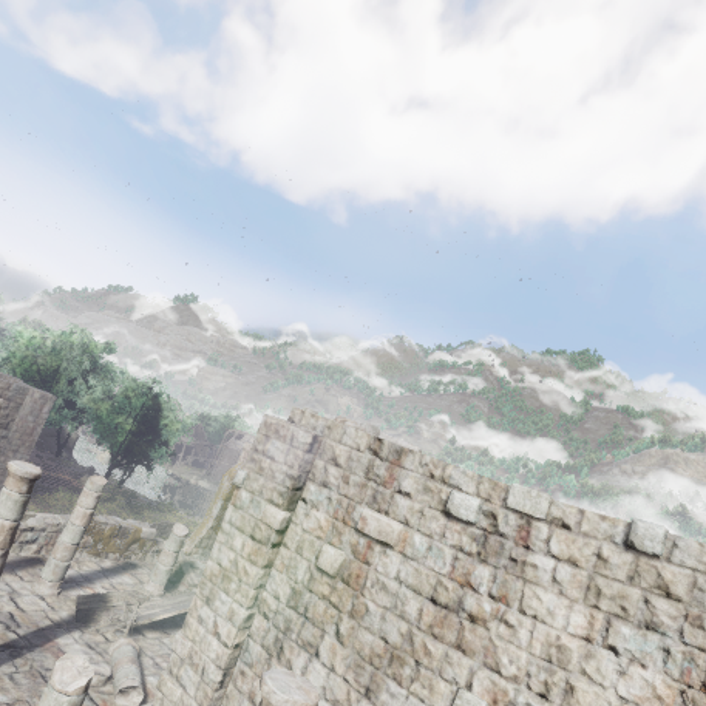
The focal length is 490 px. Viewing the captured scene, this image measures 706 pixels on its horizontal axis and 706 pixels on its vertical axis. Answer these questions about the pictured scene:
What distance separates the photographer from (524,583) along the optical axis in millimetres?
6727

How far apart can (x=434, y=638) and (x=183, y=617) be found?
36.2ft

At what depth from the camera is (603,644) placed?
19.9 ft

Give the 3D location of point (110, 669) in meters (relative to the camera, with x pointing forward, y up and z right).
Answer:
(10.51, -7.22, -5.51)

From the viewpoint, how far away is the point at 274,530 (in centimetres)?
850

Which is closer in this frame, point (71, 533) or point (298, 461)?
point (298, 461)

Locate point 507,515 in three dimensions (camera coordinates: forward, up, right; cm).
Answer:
(716, -238, 220)

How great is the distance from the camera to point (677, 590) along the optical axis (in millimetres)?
5931

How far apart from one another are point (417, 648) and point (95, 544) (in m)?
13.9

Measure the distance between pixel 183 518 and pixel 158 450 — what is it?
7.33m

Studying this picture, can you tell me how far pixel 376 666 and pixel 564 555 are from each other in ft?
10.5

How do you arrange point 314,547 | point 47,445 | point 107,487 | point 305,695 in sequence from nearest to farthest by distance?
point 305,695, point 314,547, point 107,487, point 47,445

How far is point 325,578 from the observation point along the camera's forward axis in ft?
26.5

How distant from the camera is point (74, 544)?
1313 cm

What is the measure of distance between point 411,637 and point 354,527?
1.83 metres

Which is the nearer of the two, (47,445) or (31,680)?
(31,680)

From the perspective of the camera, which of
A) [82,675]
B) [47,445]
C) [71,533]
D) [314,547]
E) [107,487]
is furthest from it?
[47,445]

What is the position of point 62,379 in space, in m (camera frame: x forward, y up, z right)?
(34.99, -2.12, -21.44)

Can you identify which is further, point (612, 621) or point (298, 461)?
point (298, 461)

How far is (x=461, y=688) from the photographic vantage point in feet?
21.5

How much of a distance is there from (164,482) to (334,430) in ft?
243

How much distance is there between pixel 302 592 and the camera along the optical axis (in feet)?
26.8

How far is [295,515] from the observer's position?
8793mm
